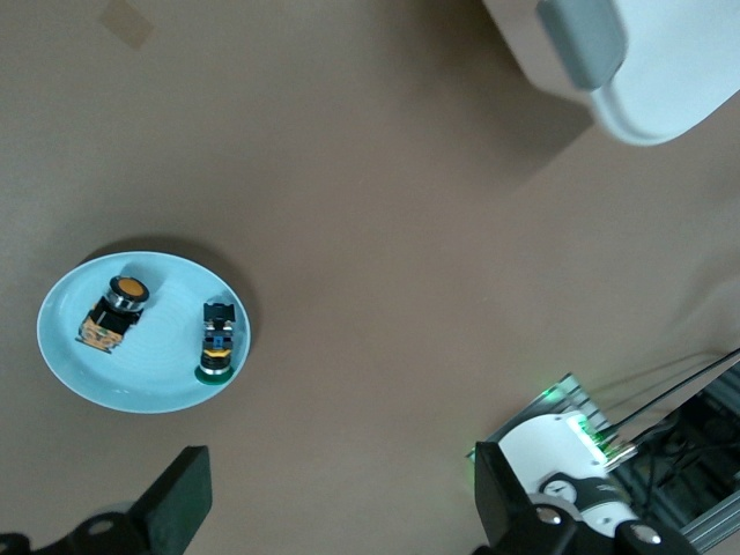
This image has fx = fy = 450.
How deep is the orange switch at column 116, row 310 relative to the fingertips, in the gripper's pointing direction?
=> Approx. 23.5 centimetres.
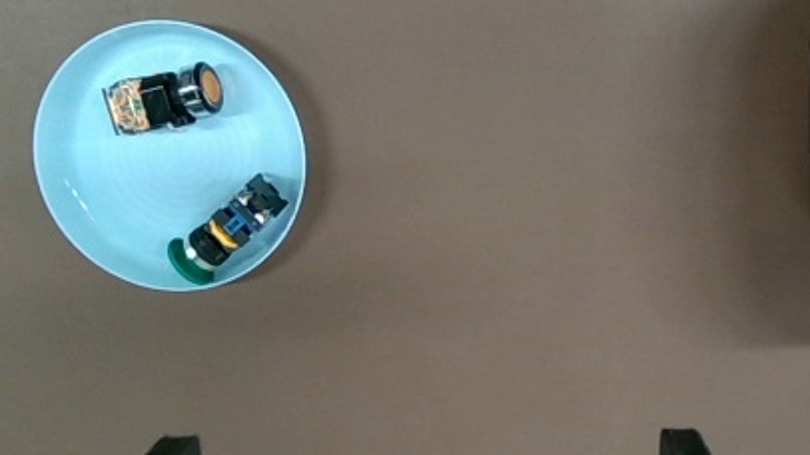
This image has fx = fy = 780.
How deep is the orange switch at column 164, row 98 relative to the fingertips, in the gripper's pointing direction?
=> Approx. 34.0 centimetres.
